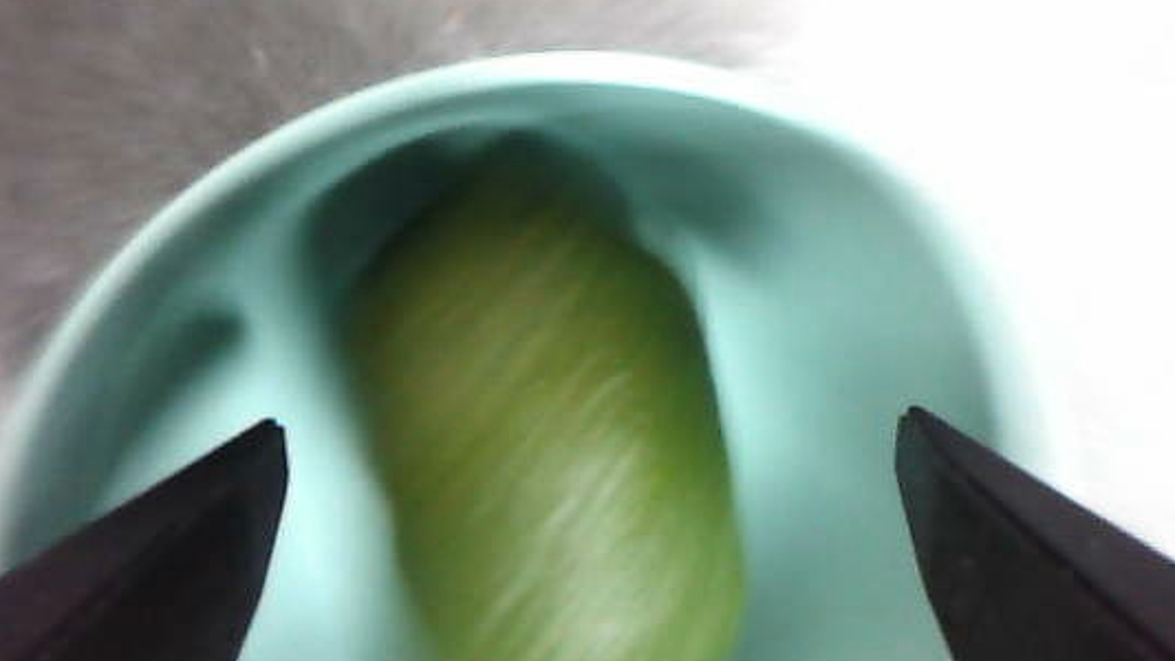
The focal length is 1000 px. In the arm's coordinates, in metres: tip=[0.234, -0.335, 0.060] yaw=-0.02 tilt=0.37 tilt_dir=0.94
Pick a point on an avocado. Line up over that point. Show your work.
Avocado: at (547, 452)
Going straight down, the gripper lands at: (604, 441)
Error right in the picture ≈ -0.007 m
Error up in the picture ≈ 0.000 m
Picture right, in the arm's axes = (cos(yaw), sin(yaw)) = (cos(-0.02), sin(-0.02)) = (1.000, -0.020)
Picture up, in the arm's axes = (-sin(yaw), cos(yaw)) = (0.020, 1.000)
Move = error right * picture right + error up * picture up = -0.007 * (1.000, -0.020) + 0.000 * (0.020, 1.000) = (-0.007, 0.000) m
New position = tip + move = (0.234, -0.335) + (-0.007, 0.000) = (0.227, -0.335) m
Length of the move = sqrt((-0.007)^2 + 0.000^2) = 0.007 m
Lined up before moving (within 0.02 m)? 0.007 < 0.02, so yes
